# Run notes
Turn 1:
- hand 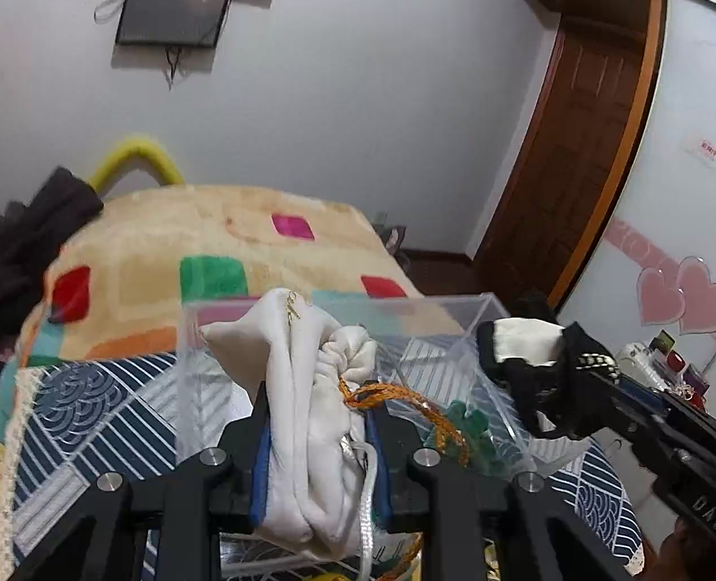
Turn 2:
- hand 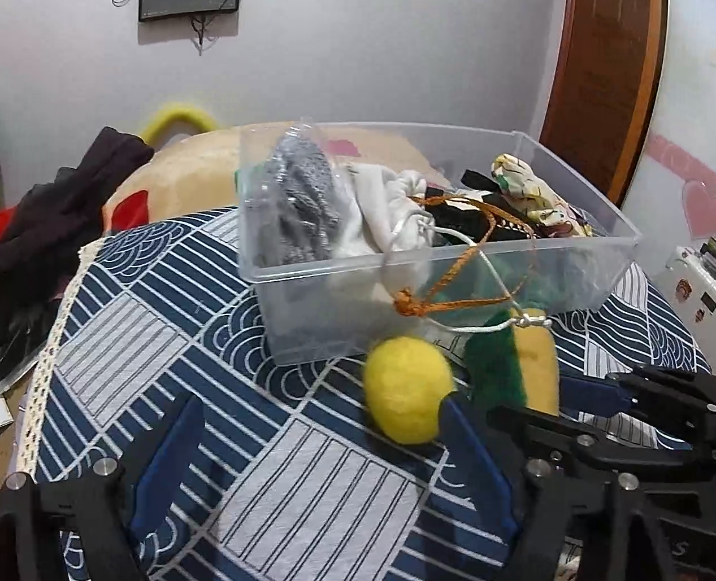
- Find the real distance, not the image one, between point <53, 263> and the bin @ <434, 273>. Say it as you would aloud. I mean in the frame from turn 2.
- sixty-five centimetres
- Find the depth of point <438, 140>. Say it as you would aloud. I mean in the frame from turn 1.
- one hundred eighty centimetres
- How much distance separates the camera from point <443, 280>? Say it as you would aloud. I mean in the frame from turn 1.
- two hundred eighteen centimetres
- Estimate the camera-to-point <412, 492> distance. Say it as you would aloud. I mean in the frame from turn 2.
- thirteen centimetres
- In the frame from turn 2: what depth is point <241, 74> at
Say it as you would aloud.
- one hundred twenty centimetres
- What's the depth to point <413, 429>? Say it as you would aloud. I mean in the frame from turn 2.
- thirteen centimetres
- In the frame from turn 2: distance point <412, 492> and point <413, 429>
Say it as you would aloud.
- three centimetres
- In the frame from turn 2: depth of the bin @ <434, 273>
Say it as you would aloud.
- fourteen centimetres
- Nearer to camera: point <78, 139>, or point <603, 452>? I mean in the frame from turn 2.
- point <603, 452>
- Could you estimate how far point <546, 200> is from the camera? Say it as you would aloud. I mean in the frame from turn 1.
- one hundred eighty-nine centimetres
